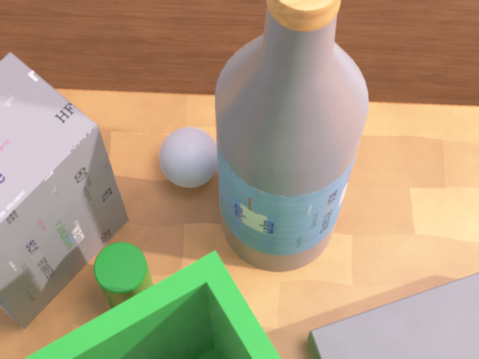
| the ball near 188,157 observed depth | 66cm |
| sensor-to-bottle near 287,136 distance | 48cm |
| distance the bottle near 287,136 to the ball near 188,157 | 19cm |
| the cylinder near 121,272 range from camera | 60cm |
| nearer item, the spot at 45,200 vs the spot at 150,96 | the spot at 45,200 |
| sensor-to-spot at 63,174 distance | 54cm |
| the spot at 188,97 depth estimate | 71cm |
